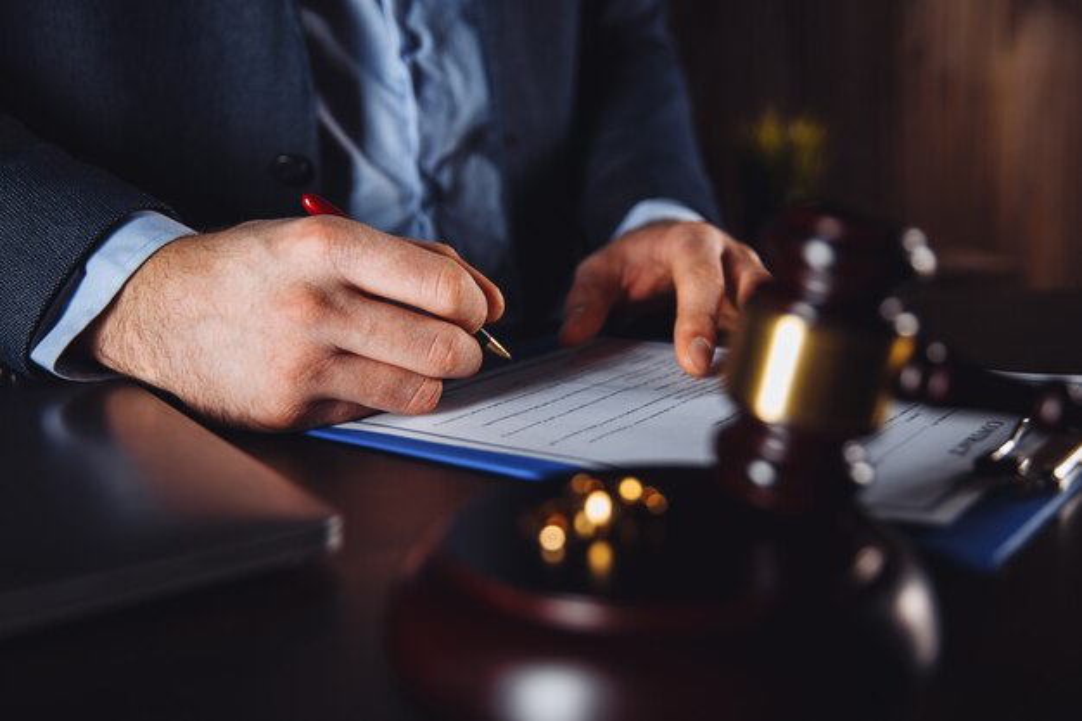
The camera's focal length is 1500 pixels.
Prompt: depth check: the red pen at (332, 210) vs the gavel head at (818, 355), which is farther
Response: red pen

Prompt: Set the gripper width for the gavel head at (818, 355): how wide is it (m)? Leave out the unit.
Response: 0.044

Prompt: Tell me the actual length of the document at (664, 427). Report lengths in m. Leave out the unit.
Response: 0.265

